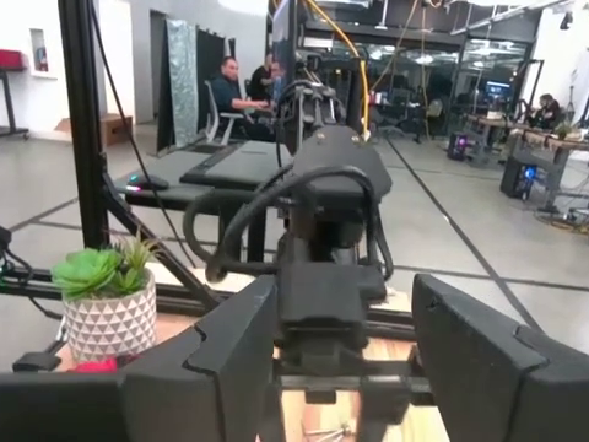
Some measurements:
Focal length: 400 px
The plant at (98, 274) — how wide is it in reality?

7.6 centimetres

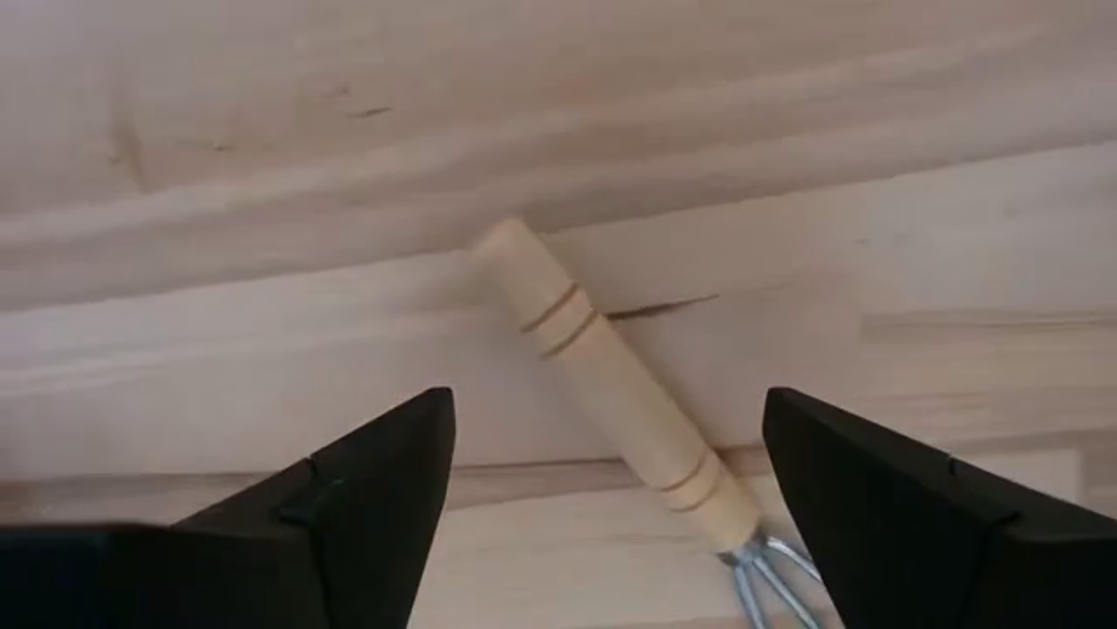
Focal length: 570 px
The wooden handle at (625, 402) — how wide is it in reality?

1.6 centimetres

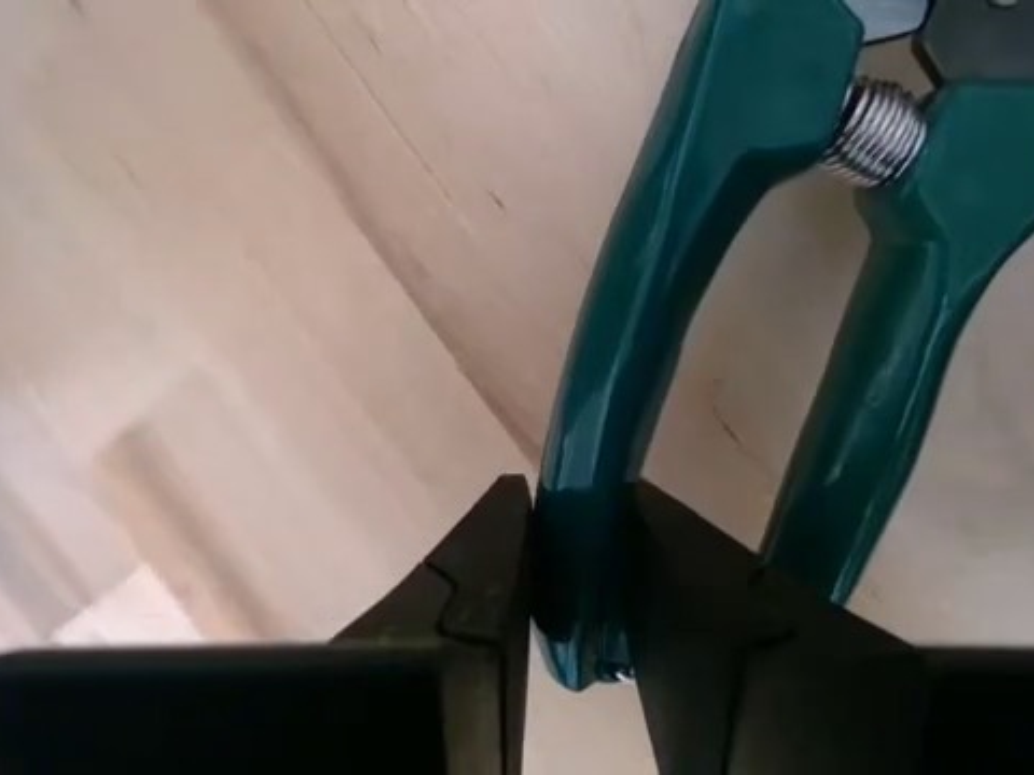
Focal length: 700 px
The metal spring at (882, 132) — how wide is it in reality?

1.0 centimetres

